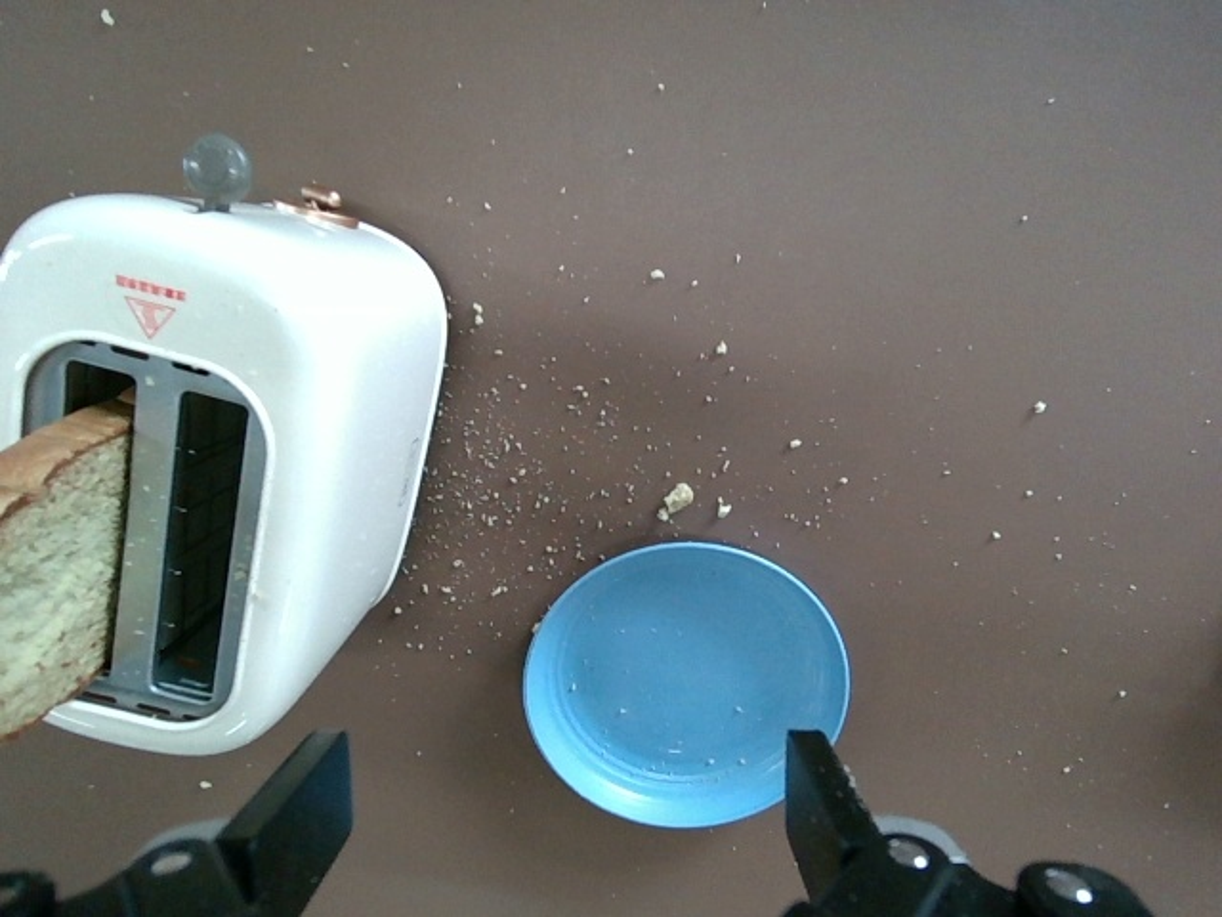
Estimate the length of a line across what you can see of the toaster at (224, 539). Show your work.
Real size ≈ 21.8 cm
Edge pixels: (224, 201), (224, 751)
Apparent size = 751 − 201 = 550 px
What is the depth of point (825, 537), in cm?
44.2
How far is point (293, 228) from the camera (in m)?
0.289
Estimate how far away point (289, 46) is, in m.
0.372
